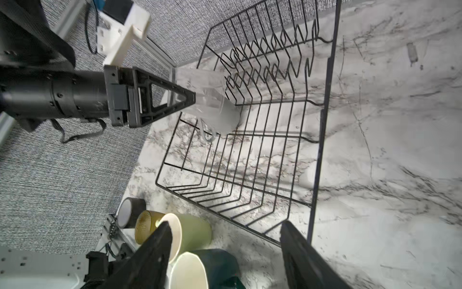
[INFO] the dark teal mug at column 204, row 269 from fingertips, gripper axes: Left 3 centimeters, then down 18 centimeters, then forward 7 centimeters
[INFO] fingertip-to-pale yellow-green mug at column 191, row 230 lateral offset: Left 7 centimeters
[INFO] TCP lateral offset to the dish rack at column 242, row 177: Right 4 centimeters
[INFO] axial distance tip to the pale yellow-green mug at column 191, row 230: 16 centimeters
